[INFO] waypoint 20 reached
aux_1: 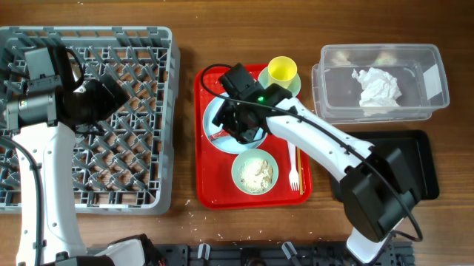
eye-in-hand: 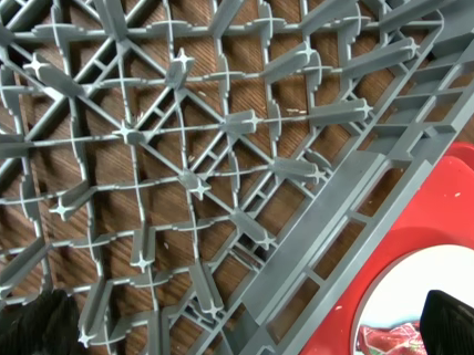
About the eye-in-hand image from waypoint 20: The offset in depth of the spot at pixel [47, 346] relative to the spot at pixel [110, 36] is -171 mm.
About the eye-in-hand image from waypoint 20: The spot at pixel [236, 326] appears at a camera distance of 294 mm.
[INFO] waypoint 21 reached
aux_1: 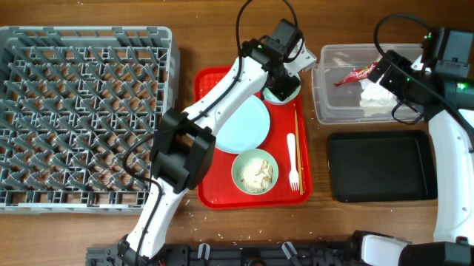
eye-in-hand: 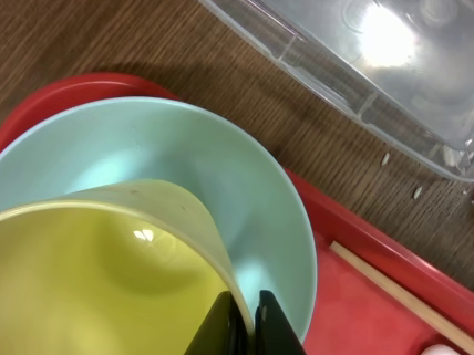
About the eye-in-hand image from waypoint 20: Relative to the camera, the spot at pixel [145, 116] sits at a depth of 268 mm.
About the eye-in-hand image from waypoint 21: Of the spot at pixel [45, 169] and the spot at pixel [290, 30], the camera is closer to the spot at pixel [45, 169].
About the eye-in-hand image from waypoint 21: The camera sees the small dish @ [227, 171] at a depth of 132 mm.
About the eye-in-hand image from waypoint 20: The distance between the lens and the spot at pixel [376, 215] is 233 mm.
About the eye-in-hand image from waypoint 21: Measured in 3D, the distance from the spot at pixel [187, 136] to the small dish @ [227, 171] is 19 mm.
